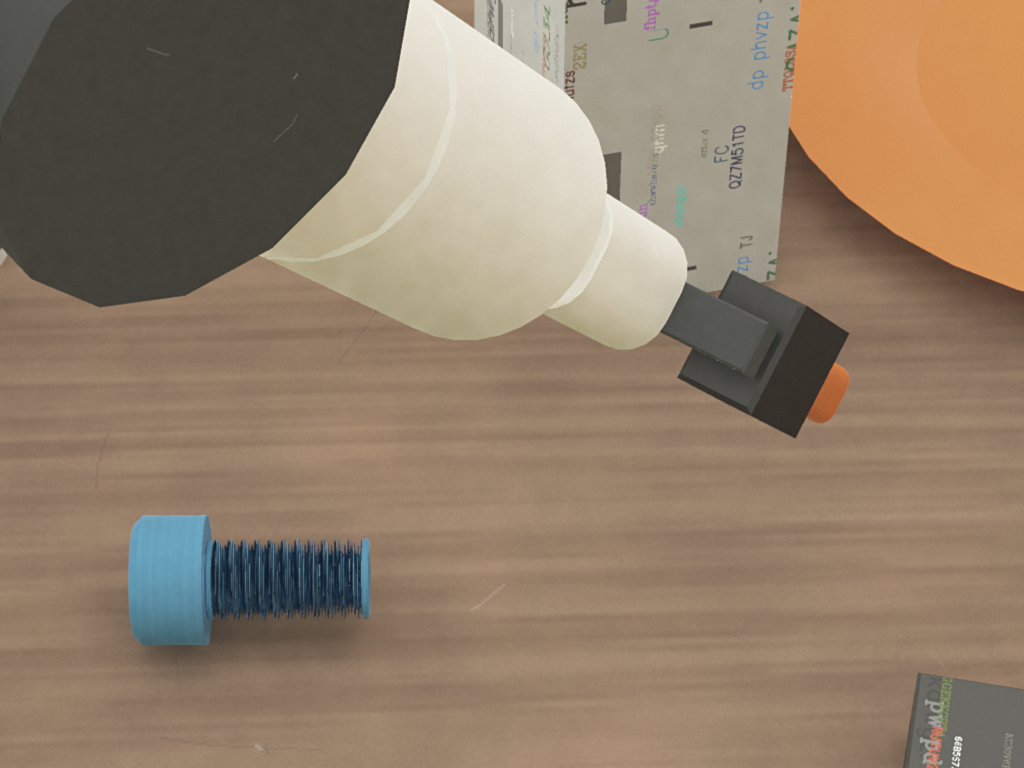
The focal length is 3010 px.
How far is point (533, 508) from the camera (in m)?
0.754
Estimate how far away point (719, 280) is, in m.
0.802
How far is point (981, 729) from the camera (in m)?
0.677
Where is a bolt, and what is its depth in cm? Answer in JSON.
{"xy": [232, 579], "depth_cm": 71.1}
